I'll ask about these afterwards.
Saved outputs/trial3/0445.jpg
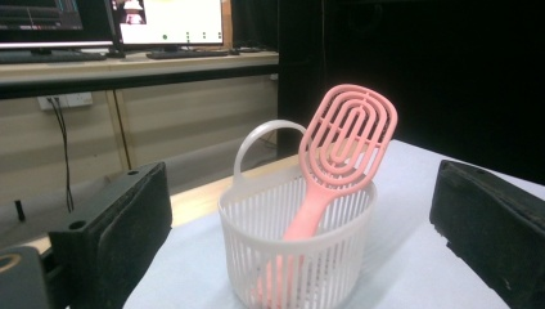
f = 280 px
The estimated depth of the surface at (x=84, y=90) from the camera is 80.4 centimeters.
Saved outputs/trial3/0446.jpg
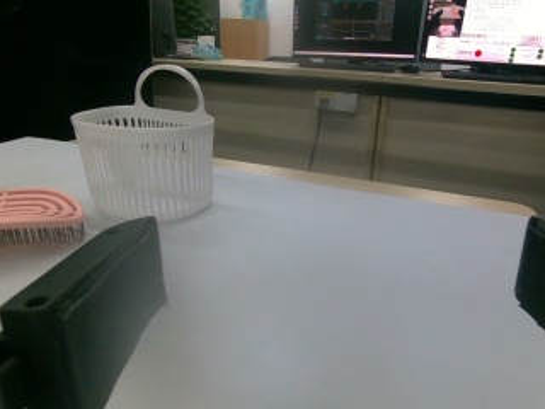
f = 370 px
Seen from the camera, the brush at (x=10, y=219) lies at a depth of 29.6 centimeters.
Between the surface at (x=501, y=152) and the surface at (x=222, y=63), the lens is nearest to the surface at (x=501, y=152).
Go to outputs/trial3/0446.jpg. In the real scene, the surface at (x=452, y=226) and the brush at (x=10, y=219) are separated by 38.9 centimeters, point to point.
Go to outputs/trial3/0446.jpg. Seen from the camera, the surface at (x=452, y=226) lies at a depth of 36.7 centimeters.
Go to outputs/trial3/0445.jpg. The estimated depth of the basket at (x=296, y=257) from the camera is 18.3 centimeters.
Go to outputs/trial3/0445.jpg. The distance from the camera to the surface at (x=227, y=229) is 20.3 centimeters.
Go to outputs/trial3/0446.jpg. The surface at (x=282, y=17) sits 193.2 centimeters from the camera.
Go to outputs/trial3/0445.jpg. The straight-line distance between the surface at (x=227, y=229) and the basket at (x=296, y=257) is 5.3 centimeters.
